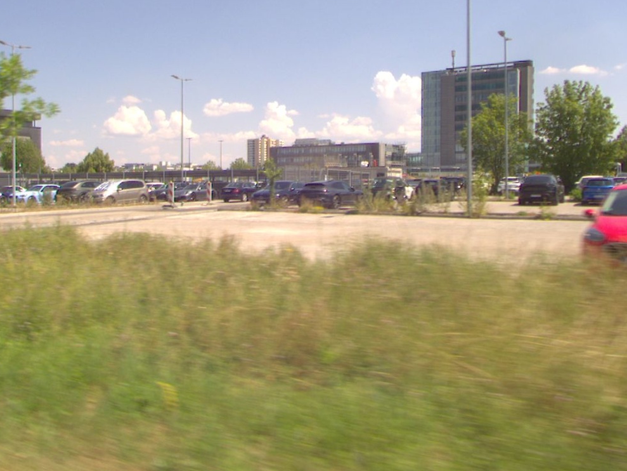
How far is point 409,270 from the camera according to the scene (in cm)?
788

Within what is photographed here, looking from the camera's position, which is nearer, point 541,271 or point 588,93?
point 541,271

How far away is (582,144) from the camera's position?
51.9 metres

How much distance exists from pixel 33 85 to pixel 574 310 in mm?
8274

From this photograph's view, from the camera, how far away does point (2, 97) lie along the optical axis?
862 cm

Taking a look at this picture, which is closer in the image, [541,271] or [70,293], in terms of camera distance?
[70,293]

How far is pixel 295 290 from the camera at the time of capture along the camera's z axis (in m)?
6.55

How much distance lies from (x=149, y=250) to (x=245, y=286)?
9.05 feet

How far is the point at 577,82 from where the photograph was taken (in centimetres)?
5240

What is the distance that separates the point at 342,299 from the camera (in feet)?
22.4

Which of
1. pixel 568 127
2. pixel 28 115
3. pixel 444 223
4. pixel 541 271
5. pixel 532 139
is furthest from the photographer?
pixel 532 139

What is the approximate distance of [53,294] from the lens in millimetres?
7354

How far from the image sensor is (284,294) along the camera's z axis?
7.44 m

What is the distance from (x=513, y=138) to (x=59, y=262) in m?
52.8

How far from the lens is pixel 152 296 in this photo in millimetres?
7373

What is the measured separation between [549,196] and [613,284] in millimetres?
27740

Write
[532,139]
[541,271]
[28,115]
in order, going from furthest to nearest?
[532,139] → [28,115] → [541,271]

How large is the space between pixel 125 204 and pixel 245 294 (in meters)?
30.8

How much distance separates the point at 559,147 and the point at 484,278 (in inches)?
2007

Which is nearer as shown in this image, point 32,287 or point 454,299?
point 454,299

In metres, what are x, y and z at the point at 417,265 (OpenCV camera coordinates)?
(1.23, 0.34, 7.58)

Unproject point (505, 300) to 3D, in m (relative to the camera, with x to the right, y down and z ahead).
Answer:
(1.94, 0.62, 6.57)

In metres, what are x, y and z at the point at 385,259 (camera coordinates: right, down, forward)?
(0.99, 0.31, 8.82)
